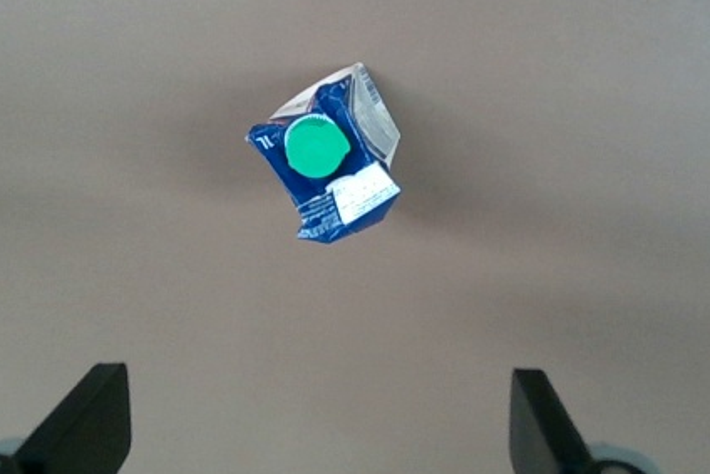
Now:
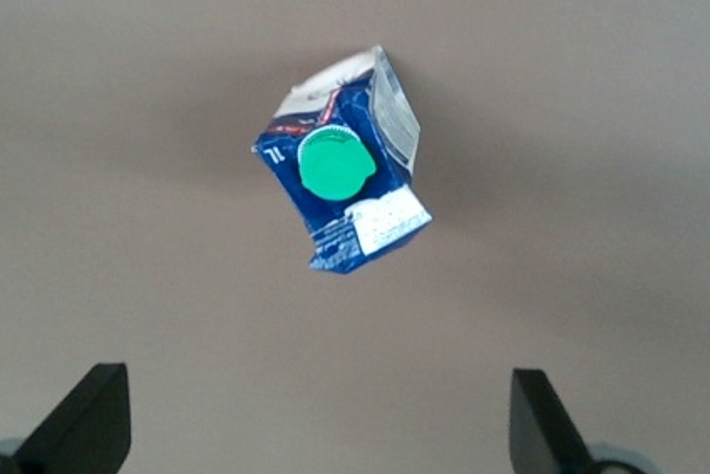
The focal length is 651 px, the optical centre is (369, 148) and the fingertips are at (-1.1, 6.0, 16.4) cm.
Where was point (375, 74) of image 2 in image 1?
[354, 81]
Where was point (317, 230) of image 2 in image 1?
[302, 203]
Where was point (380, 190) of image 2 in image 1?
[355, 167]
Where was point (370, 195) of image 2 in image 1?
[347, 172]
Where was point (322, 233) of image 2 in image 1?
[307, 206]
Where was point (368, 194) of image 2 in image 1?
[345, 171]
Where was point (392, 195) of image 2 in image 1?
[365, 170]
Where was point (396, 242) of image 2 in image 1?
[371, 212]
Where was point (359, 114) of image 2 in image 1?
[335, 104]
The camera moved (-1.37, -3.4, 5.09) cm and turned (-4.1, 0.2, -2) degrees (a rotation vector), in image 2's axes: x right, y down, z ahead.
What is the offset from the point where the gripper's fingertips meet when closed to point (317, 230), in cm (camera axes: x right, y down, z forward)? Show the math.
Match in image 1: (302, 203)
Lens distortion: small
With the camera's turn undone = (302, 203) rotated by (4.1, -0.2, 2) degrees = (299, 154)
Disparity in y = 154 - 230 = -76 px
Pixels from centre = 154 - 148 = 6 px
Depth = (focal length × move down - pixels from centre × move ahead) / disparity = (651 × (-3.4) - 6 × 5.09) / (-76) = (-2213.4 - 30.54) / (-76) = -2243.94 / (-76) = 29.5 cm
Right of the camera = (x - centre x) × depth / focal length = (317 - 369) × 29.5 / 651 = -2.4 cm
Down from the camera = (y - centre y) × depth / focal length = (230 - 148) × 29.5 / 651 = 3.7 cm
Offset = (right, down, depth) - fingertips = (-2.4, 3.7, 29.5) - (-1.1, 6.0, 16.4) = (-1.3, -2.3, 13.1) cm
Would closing now pinch that exact spot? no
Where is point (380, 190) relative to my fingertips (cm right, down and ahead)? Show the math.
Match in image 1: (355, 167)
Lens distortion: small
With the camera's turn undone = (355, 167) rotated by (4.1, -0.2, 2) degrees = (353, 120)
Disparity in y = 120 - 190 = -70 px
Pixels from centre = 120 - 148 = -28 px
Depth = (focal length × move down - pixels from centre × move ahead) / disparity = (651 × (-3.4) - (-28) × 5.09) / (-70) = (-2213.4 - (-142.52)) / (-70) = -2070.88 / (-70) = 29.6 cm
Right of the camera = (x - centre x) × depth / focal length = (380 - 369) × 29.6 / 651 = 0.5 cm
Down from the camera = (y - centre y) × depth / focal length = (190 - 148) × 29.6 / 651 = 1.9 cm
Offset = (right, down, depth) - fingertips = (0.5, 1.9, 29.6) - (-1.1, 6.0, 16.4) = (1.6, -4.1, 13.2) cm
Would closing now pinch that exact spot? no
